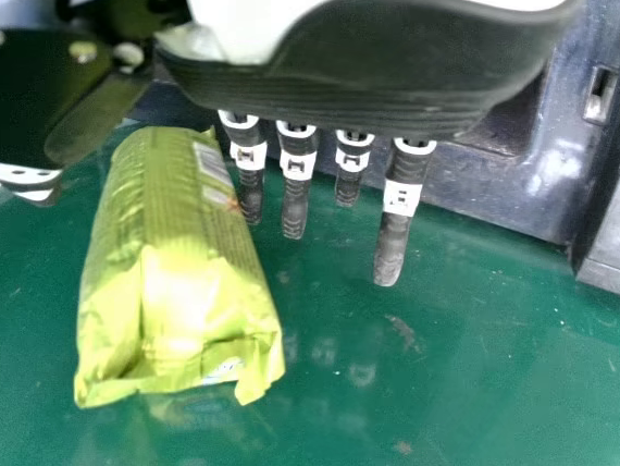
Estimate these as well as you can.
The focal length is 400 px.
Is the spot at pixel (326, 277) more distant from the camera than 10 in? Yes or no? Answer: no
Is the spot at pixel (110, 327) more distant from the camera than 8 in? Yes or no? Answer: no
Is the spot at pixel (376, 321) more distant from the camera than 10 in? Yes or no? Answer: no
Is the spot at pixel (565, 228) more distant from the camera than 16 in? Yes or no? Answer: no
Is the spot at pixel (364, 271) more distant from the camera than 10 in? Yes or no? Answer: no
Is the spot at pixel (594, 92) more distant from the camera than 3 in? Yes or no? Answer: yes
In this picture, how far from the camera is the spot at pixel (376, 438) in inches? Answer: 4.3 in
